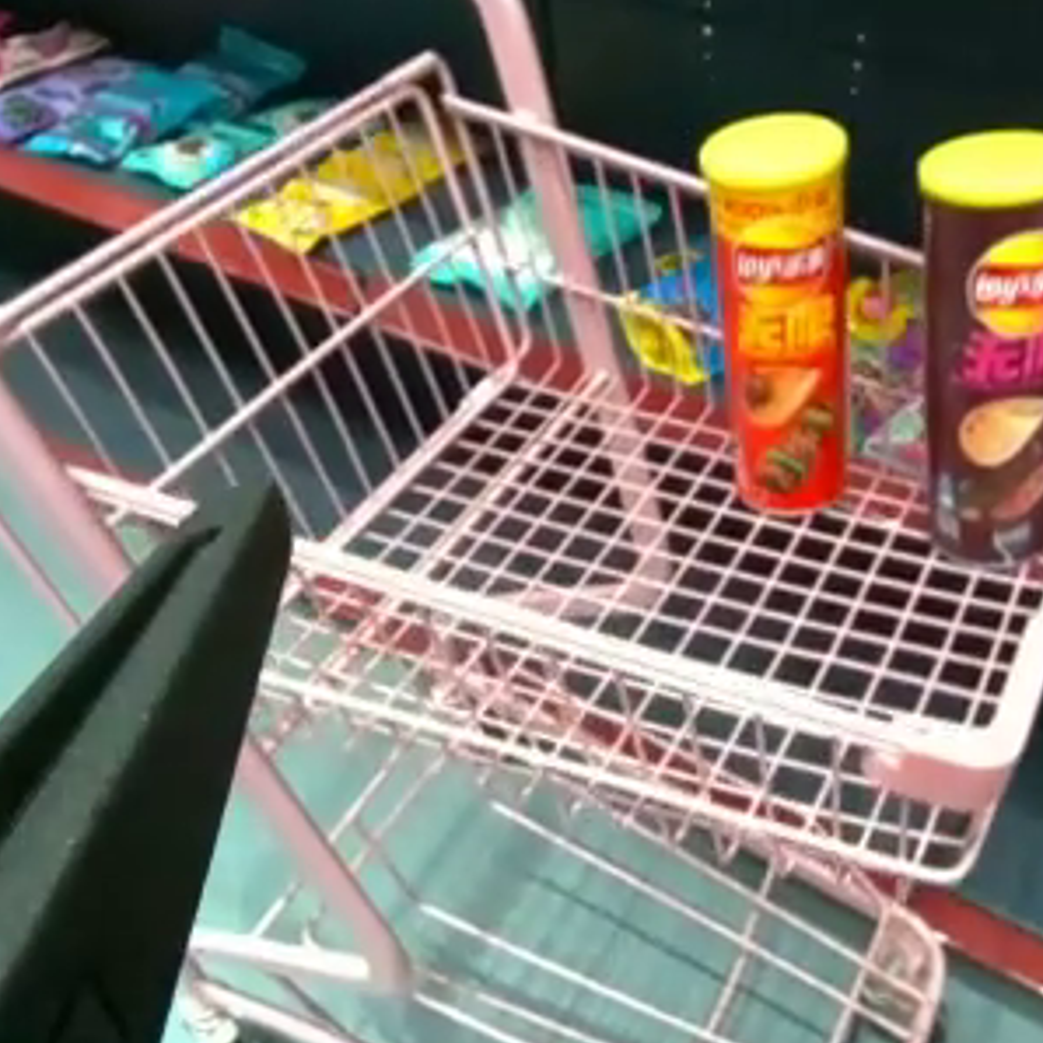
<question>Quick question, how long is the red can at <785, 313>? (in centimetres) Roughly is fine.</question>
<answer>21 centimetres</answer>
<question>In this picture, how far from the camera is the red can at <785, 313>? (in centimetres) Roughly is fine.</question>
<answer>57 centimetres</answer>
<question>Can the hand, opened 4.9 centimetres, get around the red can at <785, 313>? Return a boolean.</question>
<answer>False</answer>
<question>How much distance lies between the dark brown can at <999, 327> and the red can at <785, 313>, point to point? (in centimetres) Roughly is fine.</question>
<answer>11 centimetres</answer>
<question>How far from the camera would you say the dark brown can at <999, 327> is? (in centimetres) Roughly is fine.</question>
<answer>51 centimetres</answer>
